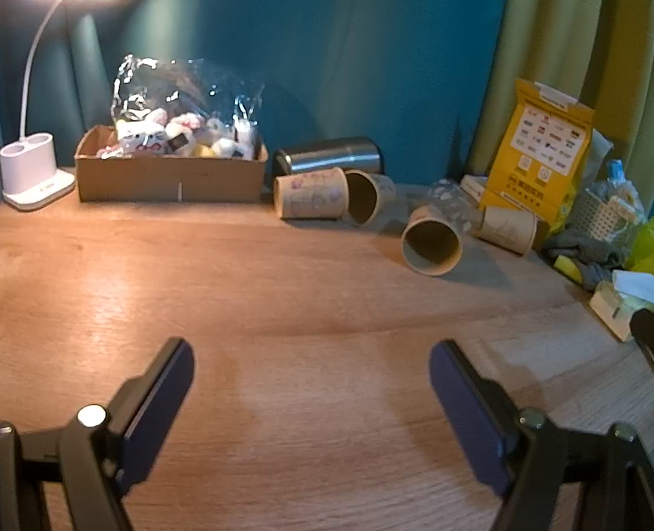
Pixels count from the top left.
Question: When you look at this photo, can you tell me which of the two, the surface at (x=174, y=92) or the surface at (x=240, y=104), is positioned farther away from the camera that took it?
Answer: That would be the surface at (x=240, y=104).

Question: distance from camera to the surface at (x=344, y=289)?
Answer: I'd estimate 37.9 cm.

Question: Give me the depth of the surface at (x=553, y=239).
Answer: 51.5 cm from the camera.

Question: Depth of the surface at (x=212, y=263) from the viewer?
Answer: 36.5 cm or so.

Question: Would you say the surface at (x=383, y=414) lies more than 40 cm from where the camera is?
Answer: no

Question: Depth of the surface at (x=280, y=165) from the viewer?
Answer: The camera is 49.8 cm from the surface at (x=280, y=165).

Question: Tell me the distance between the surface at (x=174, y=92) and the surface at (x=280, y=165).
Answer: Best guess: 18.8 cm.

Question: Tell me the distance between the surface at (x=212, y=263) and the surface at (x=553, y=239).
Answer: I get 52.8 cm.

